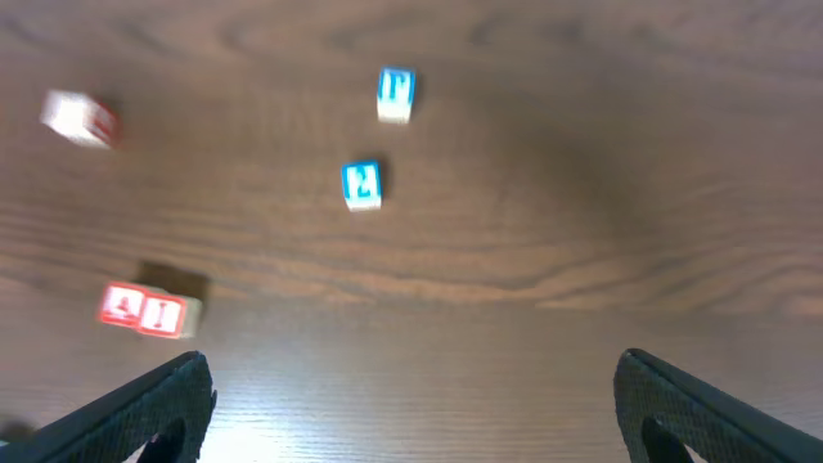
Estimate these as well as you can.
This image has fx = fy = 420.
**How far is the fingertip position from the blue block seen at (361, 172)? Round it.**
It measures 26 cm.

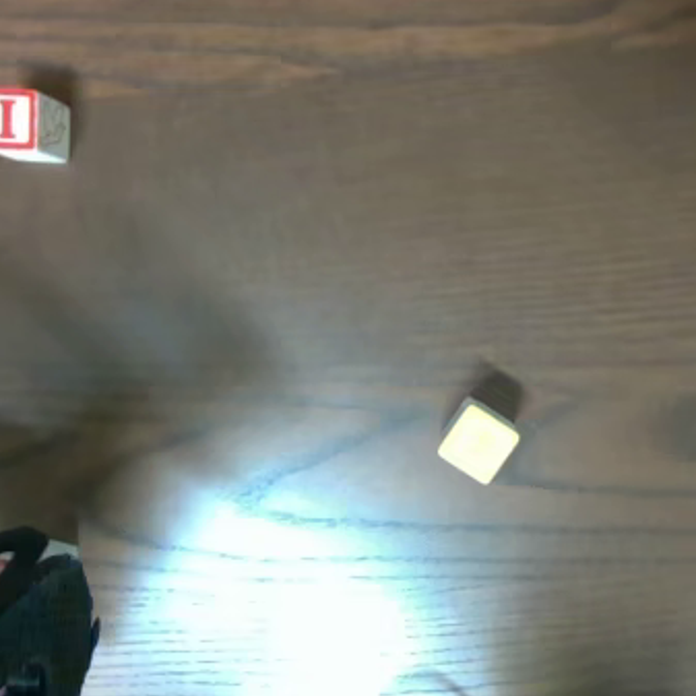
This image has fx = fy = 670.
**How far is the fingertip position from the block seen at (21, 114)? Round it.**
It measures 34 cm.

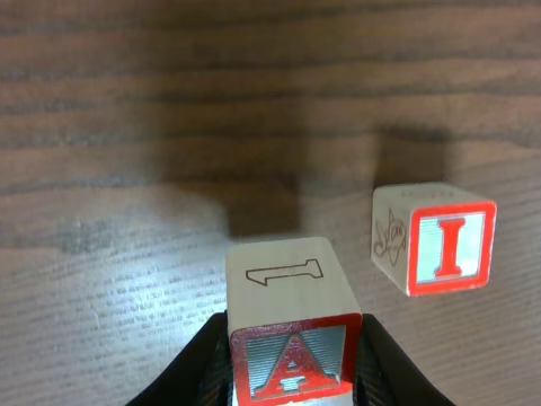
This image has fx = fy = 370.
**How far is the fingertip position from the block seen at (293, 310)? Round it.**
It measures 2 cm.

